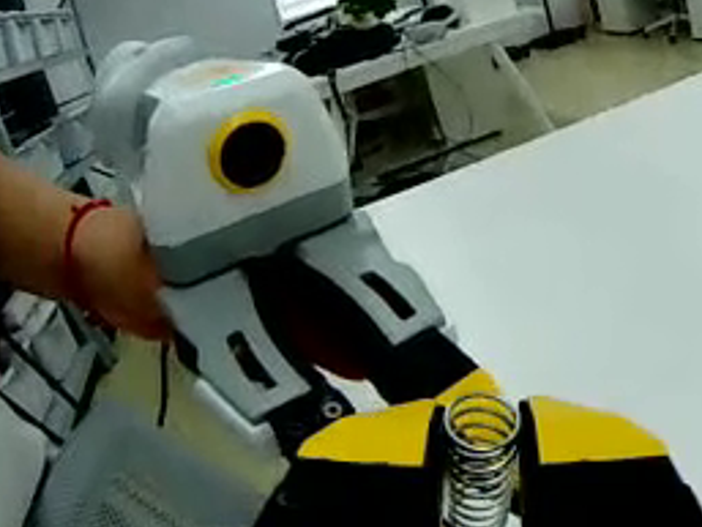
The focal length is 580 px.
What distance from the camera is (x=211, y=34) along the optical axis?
4.32m

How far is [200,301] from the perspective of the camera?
0.20 m

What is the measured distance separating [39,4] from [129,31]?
4.591 feet

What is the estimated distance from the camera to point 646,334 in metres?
0.42

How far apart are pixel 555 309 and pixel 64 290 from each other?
1.312 feet

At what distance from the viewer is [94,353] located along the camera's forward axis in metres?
2.21

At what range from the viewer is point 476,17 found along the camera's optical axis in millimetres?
2208

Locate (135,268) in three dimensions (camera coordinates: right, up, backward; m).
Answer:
(-0.093, -0.006, -0.237)

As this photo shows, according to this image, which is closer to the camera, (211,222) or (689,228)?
(211,222)

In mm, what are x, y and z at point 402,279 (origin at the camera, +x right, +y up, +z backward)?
(18, -6, -201)

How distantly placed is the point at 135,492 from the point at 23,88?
2.78 m

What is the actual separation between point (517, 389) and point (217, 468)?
235 mm

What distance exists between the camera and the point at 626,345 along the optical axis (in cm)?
42.2

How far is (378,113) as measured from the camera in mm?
3390

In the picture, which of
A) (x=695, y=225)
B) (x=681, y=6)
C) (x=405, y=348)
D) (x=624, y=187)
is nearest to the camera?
(x=405, y=348)

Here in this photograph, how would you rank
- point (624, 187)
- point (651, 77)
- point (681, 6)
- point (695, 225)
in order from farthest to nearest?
point (681, 6) → point (651, 77) → point (624, 187) → point (695, 225)

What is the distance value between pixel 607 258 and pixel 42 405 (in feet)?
6.31

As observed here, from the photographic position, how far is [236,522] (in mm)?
378

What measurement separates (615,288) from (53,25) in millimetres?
3109

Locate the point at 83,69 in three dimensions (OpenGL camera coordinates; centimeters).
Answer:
(-175.7, 109.8, -324.8)

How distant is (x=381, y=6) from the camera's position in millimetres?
2947

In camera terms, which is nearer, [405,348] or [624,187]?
[405,348]

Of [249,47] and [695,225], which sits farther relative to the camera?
[249,47]
